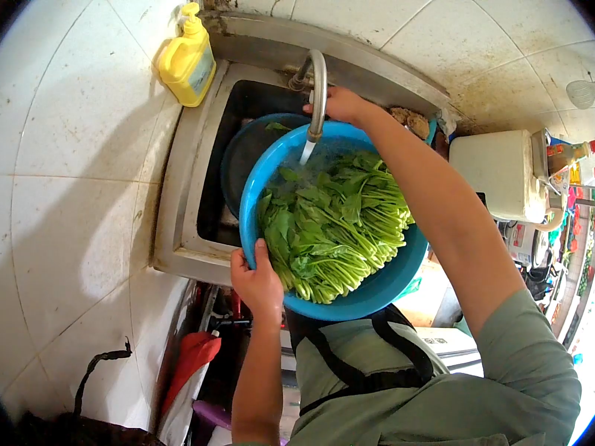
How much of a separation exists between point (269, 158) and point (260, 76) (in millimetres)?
255

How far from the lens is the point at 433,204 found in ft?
0.828

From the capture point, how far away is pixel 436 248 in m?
0.260

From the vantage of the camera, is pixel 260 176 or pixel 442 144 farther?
pixel 442 144

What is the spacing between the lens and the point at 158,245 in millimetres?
471

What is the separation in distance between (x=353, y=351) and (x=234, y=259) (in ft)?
0.896

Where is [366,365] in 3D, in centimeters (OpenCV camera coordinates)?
(11.1, 23.1, 30.5)

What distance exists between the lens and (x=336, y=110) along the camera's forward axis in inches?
15.23

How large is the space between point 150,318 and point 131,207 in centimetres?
35.2

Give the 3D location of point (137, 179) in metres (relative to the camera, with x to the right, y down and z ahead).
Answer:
(-0.301, -0.082, 0.348)

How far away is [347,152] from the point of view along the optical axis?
1.495 feet

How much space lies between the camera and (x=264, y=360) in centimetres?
34.5

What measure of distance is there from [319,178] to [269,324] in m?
0.291

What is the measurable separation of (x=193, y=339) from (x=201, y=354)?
4.04 inches

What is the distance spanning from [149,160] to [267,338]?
405 millimetres

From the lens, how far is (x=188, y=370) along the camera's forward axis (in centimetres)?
61.8

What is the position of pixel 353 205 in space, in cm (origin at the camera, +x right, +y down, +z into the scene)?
(9.9, -3.2, 39.9)

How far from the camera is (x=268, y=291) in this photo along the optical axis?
14.02 inches

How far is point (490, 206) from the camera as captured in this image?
440mm
